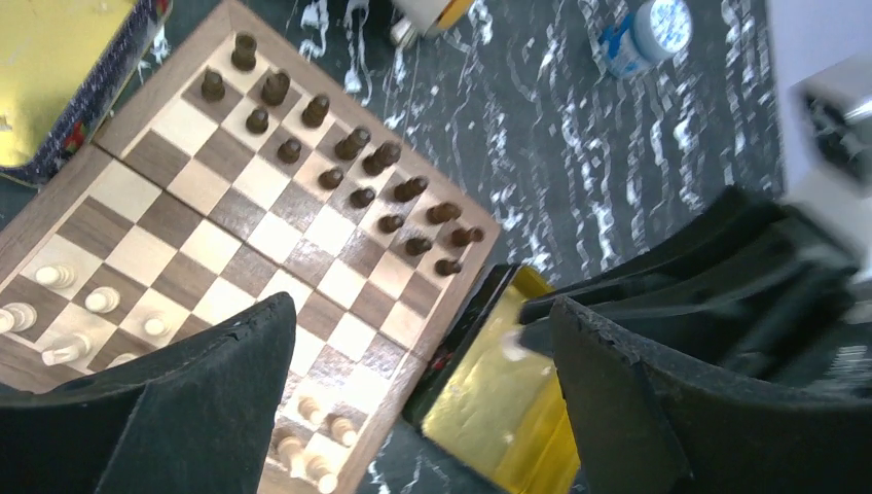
L/R of the light tan pawn at (68, 349) w.r.t. gripper: left
gap fingertips the board at (180, 196): 9 inches
the light tan pawn at (68, 349) range from camera: 10 inches
